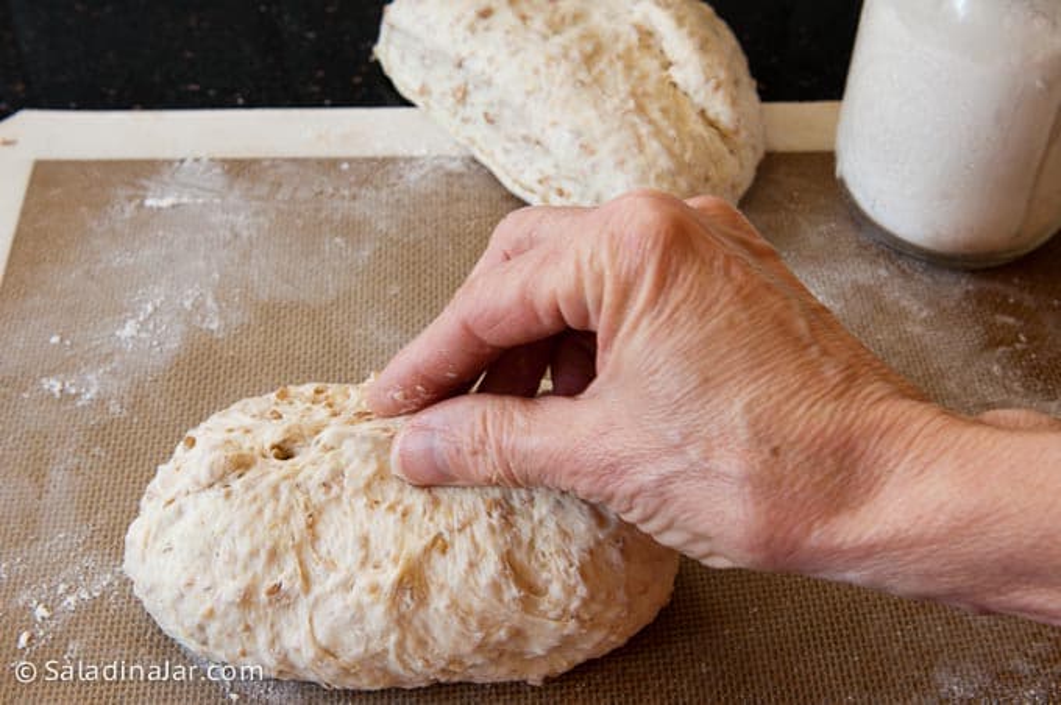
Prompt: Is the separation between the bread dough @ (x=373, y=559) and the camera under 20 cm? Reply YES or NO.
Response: NO.

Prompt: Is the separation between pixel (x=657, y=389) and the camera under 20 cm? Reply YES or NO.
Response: NO.

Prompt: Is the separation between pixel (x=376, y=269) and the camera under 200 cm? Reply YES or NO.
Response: YES.

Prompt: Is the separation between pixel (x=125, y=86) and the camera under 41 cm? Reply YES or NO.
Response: NO.

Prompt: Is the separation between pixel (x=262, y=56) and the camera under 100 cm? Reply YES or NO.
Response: YES.

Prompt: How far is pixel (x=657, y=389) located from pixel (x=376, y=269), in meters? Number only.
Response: 0.234

